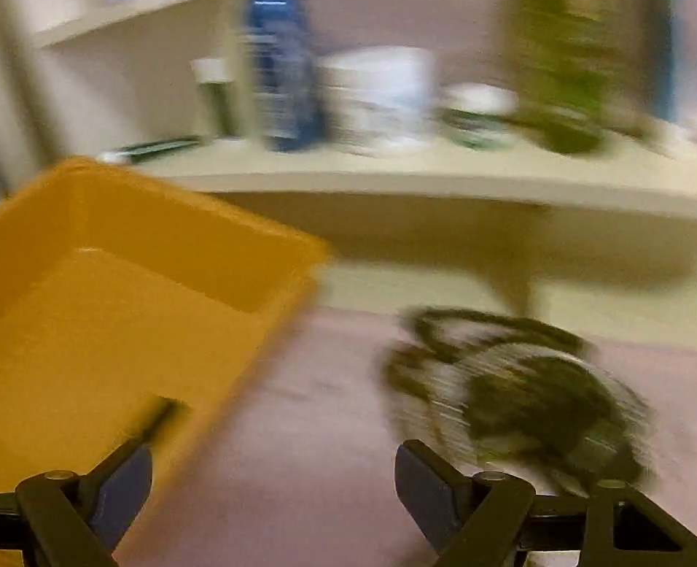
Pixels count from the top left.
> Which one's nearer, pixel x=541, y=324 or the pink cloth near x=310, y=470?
The pink cloth near x=310, y=470 is in front.
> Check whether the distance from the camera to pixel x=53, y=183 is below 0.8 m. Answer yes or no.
yes
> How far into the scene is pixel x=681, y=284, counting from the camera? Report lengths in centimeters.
That's 35 cm.
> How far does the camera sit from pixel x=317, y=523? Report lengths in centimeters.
Estimated at 23 cm.
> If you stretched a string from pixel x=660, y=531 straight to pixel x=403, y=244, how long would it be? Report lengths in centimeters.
Roughly 37 cm in a straight line.
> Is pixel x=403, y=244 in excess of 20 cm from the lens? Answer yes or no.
yes
